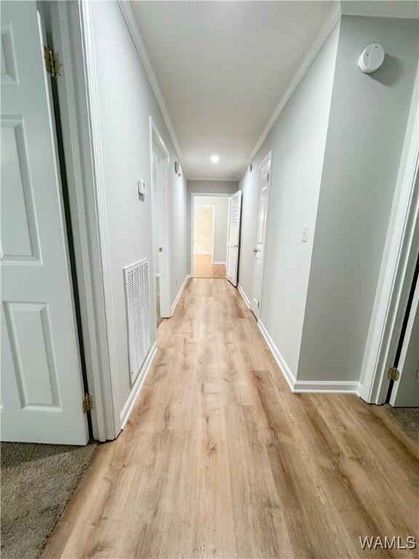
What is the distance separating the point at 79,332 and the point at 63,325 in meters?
0.08

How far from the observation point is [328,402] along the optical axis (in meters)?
1.59

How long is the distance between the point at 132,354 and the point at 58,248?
85 cm

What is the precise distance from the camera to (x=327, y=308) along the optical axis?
1.58 metres

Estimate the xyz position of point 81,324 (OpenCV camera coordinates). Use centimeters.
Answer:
(-64, 23, 110)

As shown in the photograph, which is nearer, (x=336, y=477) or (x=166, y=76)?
(x=336, y=477)

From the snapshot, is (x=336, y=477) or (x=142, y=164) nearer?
(x=336, y=477)

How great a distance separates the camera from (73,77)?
87 centimetres

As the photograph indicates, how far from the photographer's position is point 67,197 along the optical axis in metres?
0.98

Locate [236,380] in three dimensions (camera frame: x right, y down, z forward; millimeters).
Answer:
(226, 833, 1800)

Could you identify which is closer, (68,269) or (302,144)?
(68,269)

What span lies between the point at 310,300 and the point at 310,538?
1.17 metres

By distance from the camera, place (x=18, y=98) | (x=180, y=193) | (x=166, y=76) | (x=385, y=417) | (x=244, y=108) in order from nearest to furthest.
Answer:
(x=18, y=98) → (x=385, y=417) → (x=166, y=76) → (x=244, y=108) → (x=180, y=193)

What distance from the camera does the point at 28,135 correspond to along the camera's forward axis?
0.88m

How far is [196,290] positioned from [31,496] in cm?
368

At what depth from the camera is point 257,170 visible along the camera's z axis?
3252 millimetres

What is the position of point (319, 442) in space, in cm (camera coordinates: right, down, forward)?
(65, 96, 128)

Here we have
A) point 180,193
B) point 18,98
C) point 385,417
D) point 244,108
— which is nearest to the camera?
point 18,98

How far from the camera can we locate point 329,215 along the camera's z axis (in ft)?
4.73

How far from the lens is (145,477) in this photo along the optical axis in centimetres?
106

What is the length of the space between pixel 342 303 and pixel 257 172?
8.07 ft

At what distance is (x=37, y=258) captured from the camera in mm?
986

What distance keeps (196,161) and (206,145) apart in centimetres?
80
